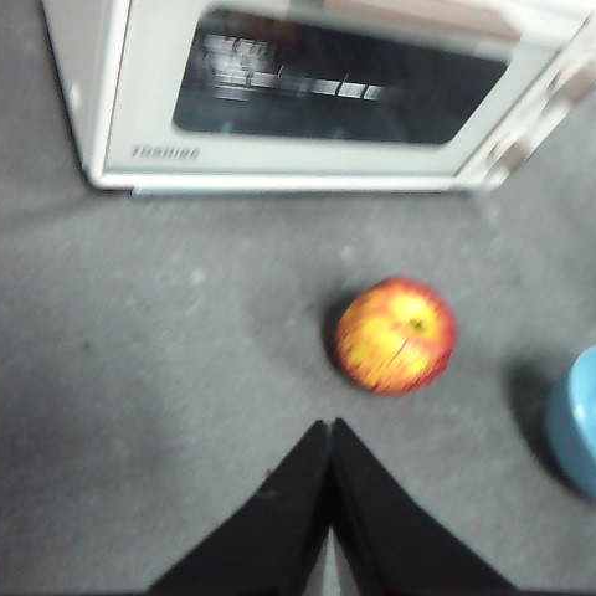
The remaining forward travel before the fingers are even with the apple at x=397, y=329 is 21 centimeters.
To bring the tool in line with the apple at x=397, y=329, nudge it right.
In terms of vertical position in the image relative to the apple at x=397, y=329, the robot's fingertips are further down.
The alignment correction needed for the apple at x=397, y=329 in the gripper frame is 4 centimeters right and 7 centimeters down.
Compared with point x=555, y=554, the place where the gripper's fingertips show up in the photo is higher.
